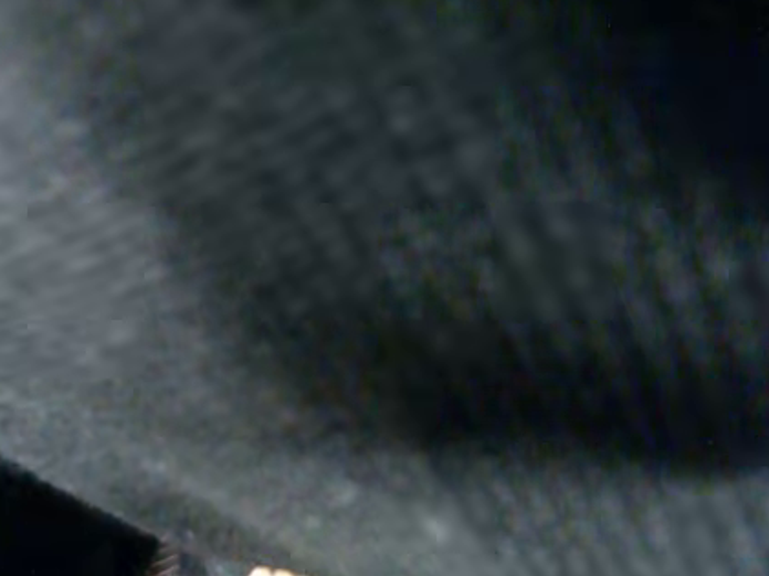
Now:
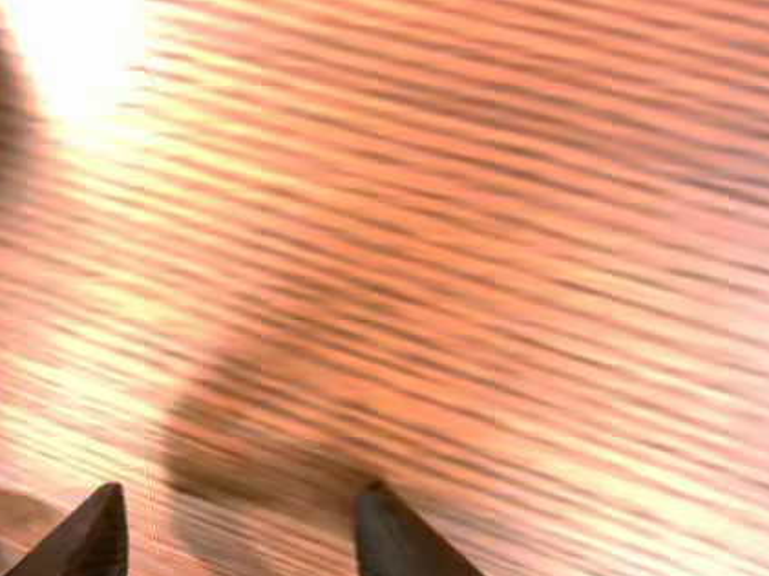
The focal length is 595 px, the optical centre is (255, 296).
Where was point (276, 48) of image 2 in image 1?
out of view
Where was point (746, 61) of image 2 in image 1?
out of view
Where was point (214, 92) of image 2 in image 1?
out of view
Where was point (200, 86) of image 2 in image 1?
out of view
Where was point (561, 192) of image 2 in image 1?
out of view
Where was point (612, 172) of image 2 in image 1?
out of view
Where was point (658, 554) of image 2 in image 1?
out of view
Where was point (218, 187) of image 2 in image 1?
out of view
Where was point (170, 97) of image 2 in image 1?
out of view
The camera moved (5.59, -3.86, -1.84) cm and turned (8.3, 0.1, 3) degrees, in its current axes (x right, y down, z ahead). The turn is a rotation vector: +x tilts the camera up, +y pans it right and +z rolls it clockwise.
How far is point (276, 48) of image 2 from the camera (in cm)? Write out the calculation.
Match in image 1: out of view, so can't triangulate
Depth ≈ 8.1 cm
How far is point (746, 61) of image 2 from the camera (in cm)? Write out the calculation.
Match in image 1: out of view, so can't triangulate
Depth ≈ 6.9 cm
